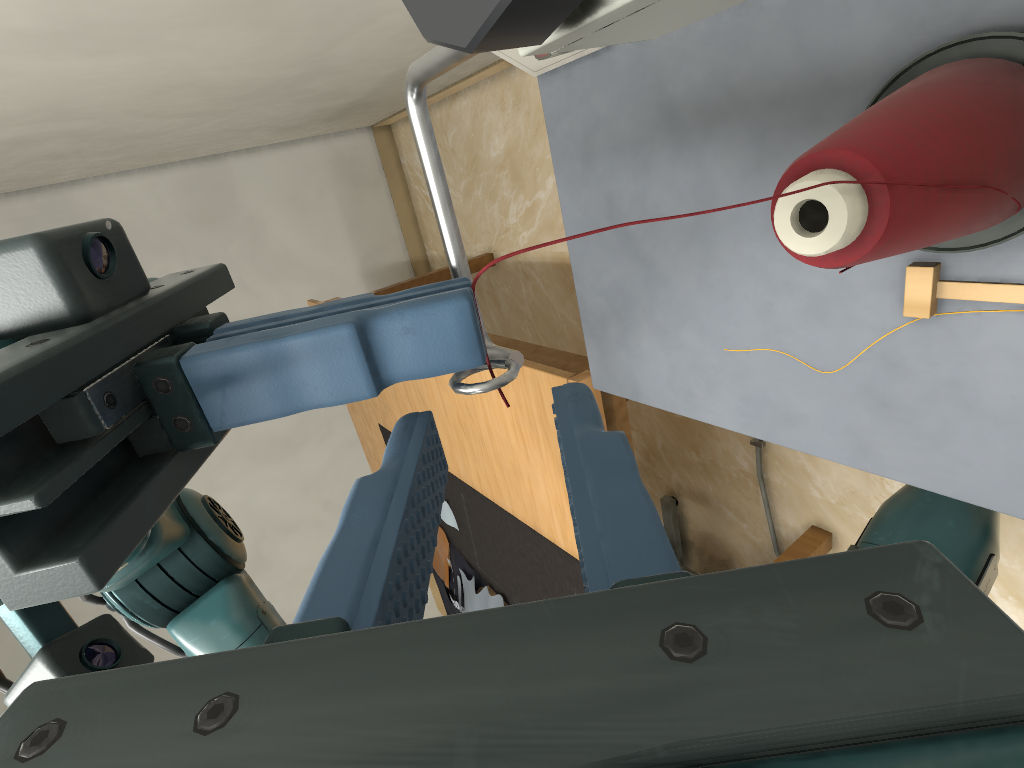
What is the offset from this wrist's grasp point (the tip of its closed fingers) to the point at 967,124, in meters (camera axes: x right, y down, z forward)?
(0.206, -0.128, 0.087)

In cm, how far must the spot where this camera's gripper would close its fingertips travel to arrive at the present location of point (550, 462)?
81.9

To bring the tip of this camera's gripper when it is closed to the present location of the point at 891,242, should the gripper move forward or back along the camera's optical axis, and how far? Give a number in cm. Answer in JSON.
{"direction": "forward", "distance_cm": 8.3}

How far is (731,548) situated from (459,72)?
183.4 centimetres

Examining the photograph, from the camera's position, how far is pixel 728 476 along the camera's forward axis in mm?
1738

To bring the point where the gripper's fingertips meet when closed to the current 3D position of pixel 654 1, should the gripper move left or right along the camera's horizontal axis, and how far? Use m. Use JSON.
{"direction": "right", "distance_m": 0.020}

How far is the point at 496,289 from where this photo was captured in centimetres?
245.2

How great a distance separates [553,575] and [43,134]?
5.018 feet

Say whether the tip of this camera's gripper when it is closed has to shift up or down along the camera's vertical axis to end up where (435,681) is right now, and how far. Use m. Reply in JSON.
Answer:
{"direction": "down", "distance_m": 0.019}

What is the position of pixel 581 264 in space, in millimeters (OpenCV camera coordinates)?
(84, -144, 650)

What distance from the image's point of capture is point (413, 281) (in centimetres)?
217.2

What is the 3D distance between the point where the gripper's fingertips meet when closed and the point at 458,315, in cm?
3.5

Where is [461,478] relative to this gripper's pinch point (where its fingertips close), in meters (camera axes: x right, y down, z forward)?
(-0.126, 0.231, 1.236)

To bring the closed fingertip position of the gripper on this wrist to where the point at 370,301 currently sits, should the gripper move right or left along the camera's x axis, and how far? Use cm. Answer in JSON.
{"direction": "left", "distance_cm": 3.6}

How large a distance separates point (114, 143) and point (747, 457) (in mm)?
2069

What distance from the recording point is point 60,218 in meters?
2.043

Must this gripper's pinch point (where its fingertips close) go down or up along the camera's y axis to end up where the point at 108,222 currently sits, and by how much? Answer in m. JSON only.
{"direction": "up", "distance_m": 0.054}

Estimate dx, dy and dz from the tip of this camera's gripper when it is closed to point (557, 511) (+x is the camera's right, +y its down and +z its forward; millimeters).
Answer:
(89, 227, 861)

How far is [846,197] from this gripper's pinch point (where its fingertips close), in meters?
0.182

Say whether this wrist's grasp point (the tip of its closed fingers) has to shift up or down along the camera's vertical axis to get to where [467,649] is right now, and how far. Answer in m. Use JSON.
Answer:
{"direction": "down", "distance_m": 0.017}
